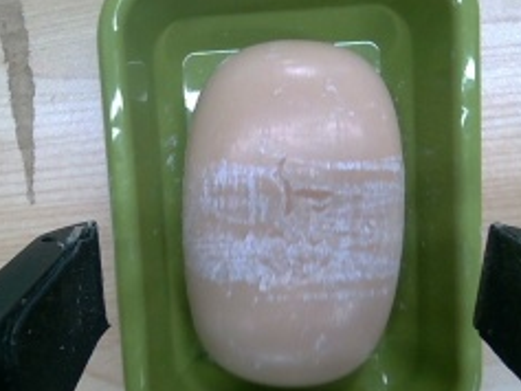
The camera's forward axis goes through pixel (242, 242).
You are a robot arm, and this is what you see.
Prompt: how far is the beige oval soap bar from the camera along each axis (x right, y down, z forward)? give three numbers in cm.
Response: 1.3, -2.0, 11.6

